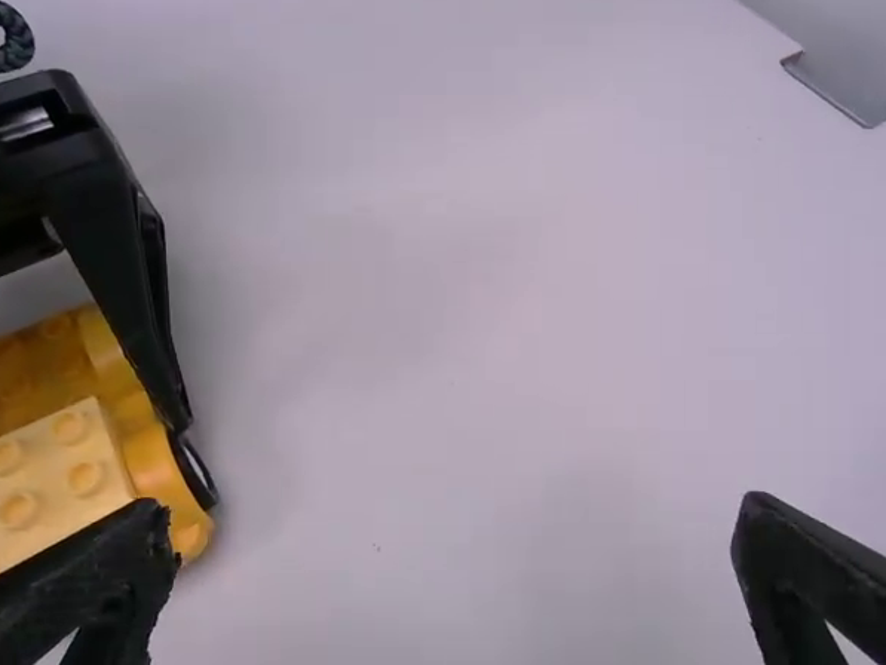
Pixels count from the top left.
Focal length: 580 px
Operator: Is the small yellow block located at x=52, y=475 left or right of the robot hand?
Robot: Left
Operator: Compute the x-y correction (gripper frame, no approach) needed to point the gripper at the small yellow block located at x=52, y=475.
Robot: 10.4 centimetres left / 3.1 centimetres down
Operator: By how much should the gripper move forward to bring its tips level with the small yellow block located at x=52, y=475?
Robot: About 4.7 centimetres
